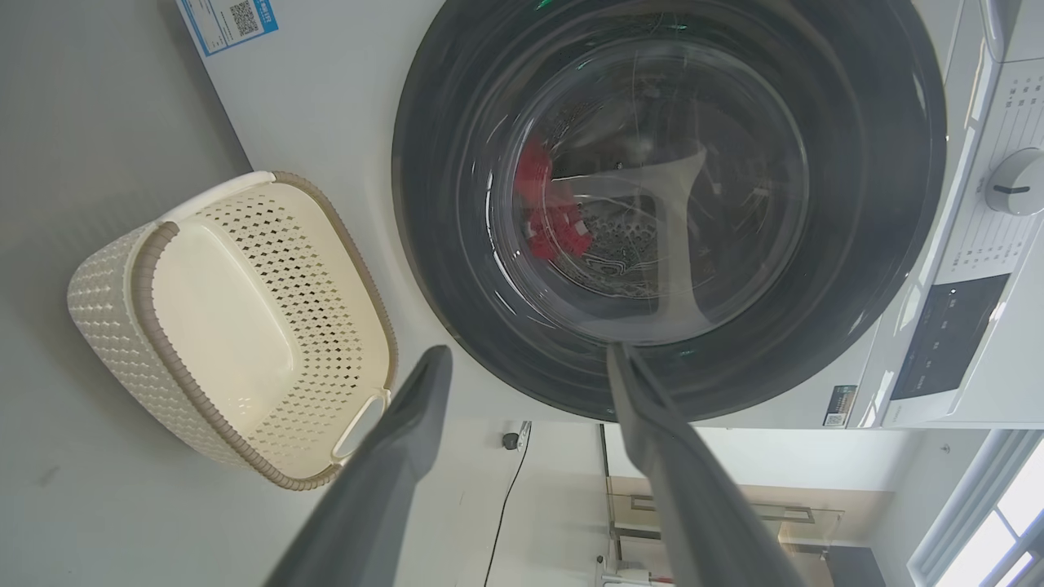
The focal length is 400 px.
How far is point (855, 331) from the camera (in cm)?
35.7
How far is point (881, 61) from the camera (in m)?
0.274
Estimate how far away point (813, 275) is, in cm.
37.0
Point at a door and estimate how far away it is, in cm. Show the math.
Location: (856, 244)
Edges: (396, 210), (934, 210)
Apparent span = 934 - 396 = 538 px
Actual span ≈ 46.4 cm
Depth = focal length · actual span / apparent span = 400 · 46.4 / 538 = 34.5 cm
